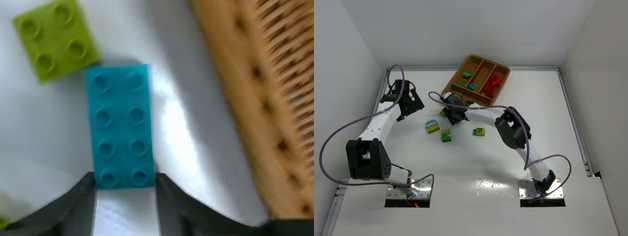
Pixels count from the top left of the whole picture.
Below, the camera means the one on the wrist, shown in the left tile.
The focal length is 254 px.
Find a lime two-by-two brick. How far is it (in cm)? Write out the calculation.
Pixel: (55, 37)
Edge pixels: (42, 5), (70, 72)
Apparent size = sqrt((70 - 42)**2 + (72 - 5)**2) = 73 px
True size ~ 3.1 cm
Distance = focal length * true size / apparent size = 254 * 3.1 / 73 = 10.8 cm
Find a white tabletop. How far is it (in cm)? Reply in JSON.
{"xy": [16, 131], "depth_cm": 14.3}
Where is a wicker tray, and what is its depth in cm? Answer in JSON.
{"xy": [254, 80], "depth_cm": 12.3}
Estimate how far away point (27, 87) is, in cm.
13.8
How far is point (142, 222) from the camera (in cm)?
16.0
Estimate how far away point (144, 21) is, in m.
0.131
